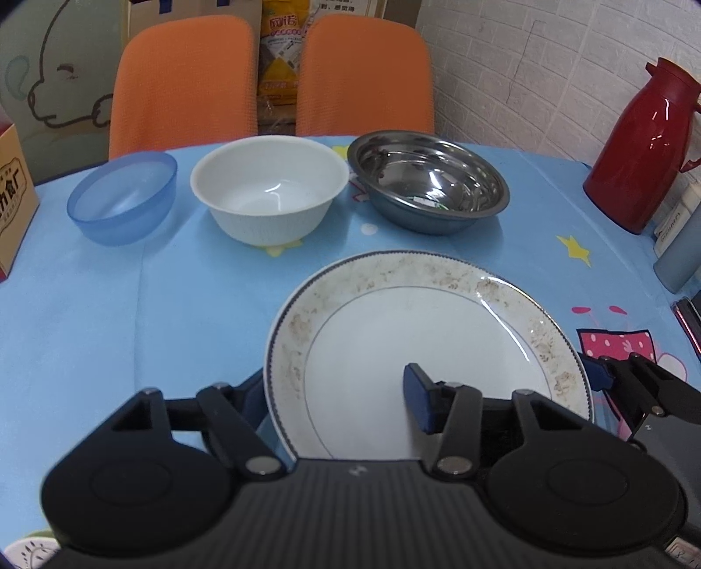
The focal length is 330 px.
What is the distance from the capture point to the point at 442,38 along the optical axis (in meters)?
0.843

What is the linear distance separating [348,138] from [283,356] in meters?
0.313

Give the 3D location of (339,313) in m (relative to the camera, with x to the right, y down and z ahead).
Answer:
(-0.012, 0.012, 0.180)

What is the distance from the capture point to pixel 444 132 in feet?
3.209

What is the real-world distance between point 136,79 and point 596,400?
93.6 centimetres

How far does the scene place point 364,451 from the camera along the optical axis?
14.1 centimetres

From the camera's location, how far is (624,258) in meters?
0.331

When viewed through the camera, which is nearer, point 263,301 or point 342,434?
point 342,434

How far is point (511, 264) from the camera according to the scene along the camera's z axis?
0.270 meters

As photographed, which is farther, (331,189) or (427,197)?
(427,197)

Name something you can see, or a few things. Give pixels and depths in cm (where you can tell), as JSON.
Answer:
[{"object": "blue plastic bowl", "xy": [125, 197], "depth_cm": 23.6}, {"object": "red thermos", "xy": [640, 145]}, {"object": "white bowl", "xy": [270, 188], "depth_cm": 26.7}, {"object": "large white plate", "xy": [421, 333], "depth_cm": 18.9}, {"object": "steel bowl", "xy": [427, 184], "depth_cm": 30.2}]

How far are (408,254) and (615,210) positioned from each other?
1.416 ft

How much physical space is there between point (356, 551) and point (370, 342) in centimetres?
14.1

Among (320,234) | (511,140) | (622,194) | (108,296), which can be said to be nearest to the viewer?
(108,296)

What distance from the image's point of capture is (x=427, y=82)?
74.7 centimetres

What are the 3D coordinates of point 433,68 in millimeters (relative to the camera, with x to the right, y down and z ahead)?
(254, -787, 936)

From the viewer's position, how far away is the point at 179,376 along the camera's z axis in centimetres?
16.0

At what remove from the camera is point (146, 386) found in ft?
0.493
